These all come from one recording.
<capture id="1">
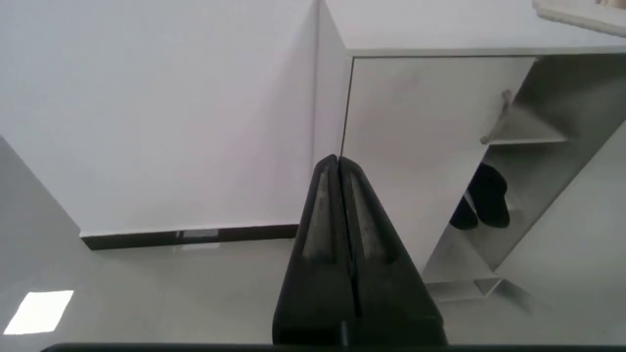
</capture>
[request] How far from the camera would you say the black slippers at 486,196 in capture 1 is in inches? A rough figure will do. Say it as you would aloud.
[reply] thirty-one inches
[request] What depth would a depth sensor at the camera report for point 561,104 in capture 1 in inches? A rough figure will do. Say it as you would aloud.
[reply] twenty-eight inches
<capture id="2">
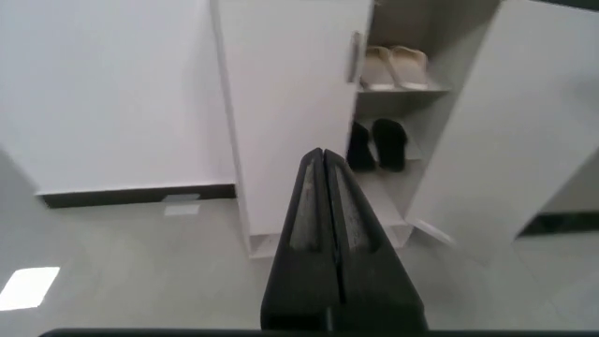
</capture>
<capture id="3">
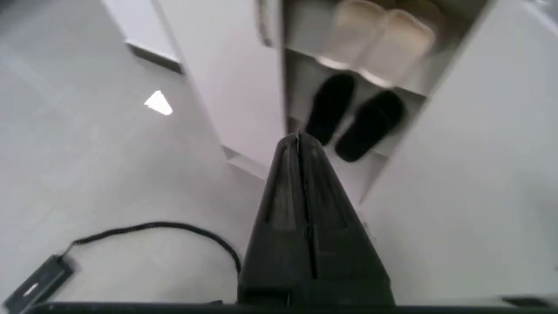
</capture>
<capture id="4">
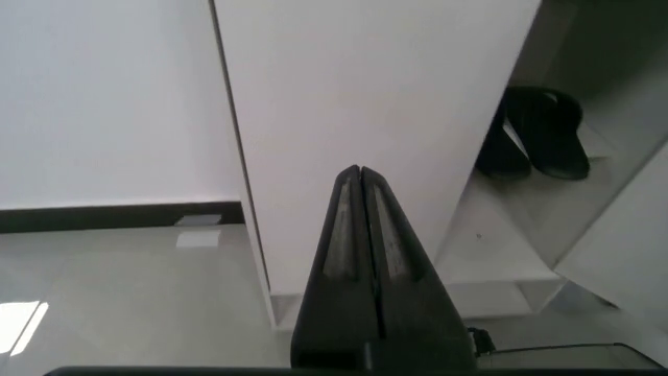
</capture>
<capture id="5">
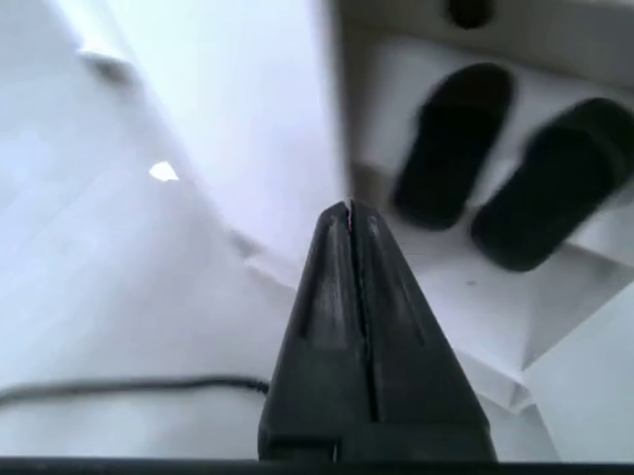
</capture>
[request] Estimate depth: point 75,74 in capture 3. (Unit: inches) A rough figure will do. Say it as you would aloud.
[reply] fifty-four inches
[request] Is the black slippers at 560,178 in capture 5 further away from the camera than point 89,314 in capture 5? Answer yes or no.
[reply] no
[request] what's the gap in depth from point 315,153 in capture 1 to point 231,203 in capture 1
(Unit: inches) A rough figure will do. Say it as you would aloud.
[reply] seven inches
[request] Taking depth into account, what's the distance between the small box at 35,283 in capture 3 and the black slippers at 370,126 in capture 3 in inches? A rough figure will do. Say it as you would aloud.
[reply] forty-seven inches
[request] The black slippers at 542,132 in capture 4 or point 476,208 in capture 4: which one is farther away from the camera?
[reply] point 476,208 in capture 4
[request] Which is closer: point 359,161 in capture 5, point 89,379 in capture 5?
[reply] point 359,161 in capture 5
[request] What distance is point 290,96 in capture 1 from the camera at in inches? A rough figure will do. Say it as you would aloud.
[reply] twenty-eight inches
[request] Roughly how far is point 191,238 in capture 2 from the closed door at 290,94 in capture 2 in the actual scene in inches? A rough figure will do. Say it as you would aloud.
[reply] twenty-six inches
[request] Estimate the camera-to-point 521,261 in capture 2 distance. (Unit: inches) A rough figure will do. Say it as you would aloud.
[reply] forty-three inches
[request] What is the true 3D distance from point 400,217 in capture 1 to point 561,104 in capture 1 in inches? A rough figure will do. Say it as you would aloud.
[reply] eighteen inches
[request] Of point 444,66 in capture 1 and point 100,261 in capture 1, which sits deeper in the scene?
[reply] point 100,261 in capture 1
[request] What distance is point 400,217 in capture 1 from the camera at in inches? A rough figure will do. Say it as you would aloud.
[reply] twenty-seven inches
